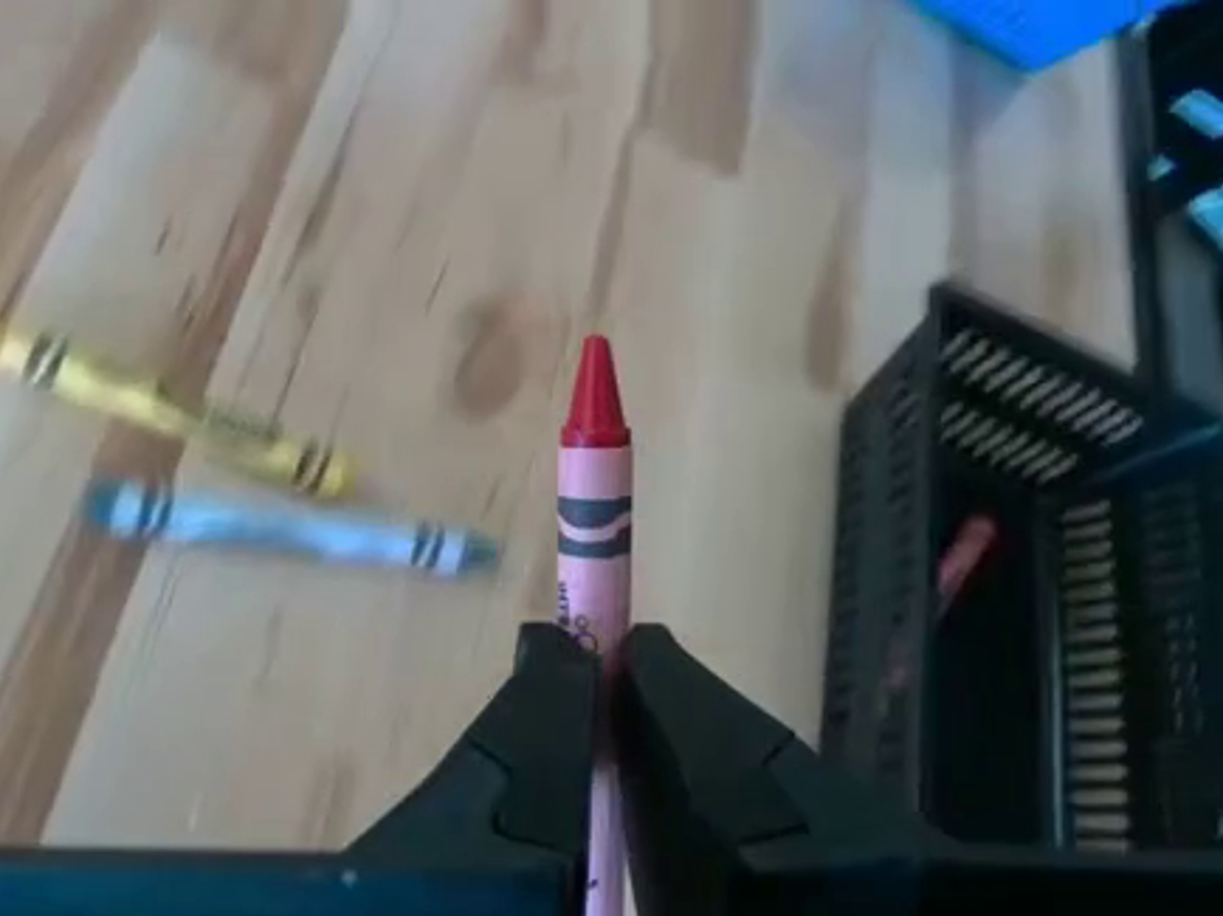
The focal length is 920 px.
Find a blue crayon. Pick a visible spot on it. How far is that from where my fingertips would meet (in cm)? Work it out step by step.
Where the fingertips would meet: at (603, 674), depth ≈ 11.0 cm
Blue crayon: at (139, 508), depth ≈ 19.9 cm
Ahead = object depth − fingertip depth = 19.9 − 11.0 = 8.9 cm
Right of the fingertips ≈ -9.3 cm
Down from the fingertips ≈ -2.0 cm
Straight-line distance = √(ahead² + right² + down²) = √(8.9² + (-9.3)² + (-2.0)²) = 13.0 cm
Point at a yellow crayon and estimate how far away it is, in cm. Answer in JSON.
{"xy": [246, 441], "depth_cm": 21.2}
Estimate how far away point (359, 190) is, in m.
0.25
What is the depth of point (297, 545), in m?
0.21
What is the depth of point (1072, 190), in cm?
37.6
